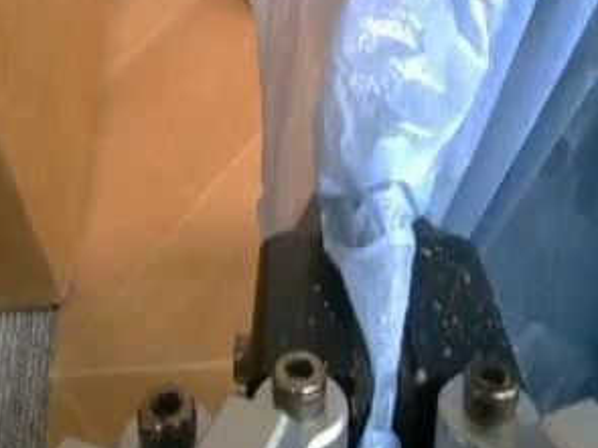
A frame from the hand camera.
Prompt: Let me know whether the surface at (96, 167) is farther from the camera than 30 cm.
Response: Yes

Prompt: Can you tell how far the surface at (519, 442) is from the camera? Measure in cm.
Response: 8.0

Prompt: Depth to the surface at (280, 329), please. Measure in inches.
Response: 3.9

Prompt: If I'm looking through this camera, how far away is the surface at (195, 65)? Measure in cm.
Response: 60.6

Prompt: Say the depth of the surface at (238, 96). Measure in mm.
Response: 595

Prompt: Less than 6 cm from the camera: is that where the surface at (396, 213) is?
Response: No

